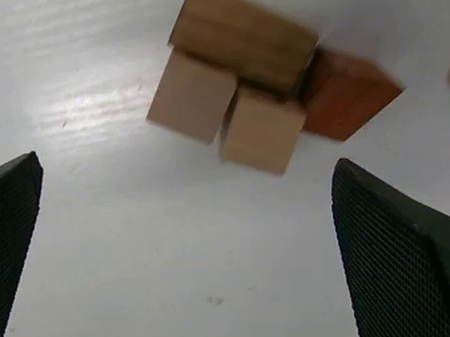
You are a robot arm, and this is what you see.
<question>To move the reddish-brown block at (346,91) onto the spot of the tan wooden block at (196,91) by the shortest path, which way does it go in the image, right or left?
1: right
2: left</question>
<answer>2</answer>
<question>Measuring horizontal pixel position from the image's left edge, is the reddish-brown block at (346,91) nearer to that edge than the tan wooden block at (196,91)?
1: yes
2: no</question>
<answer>2</answer>
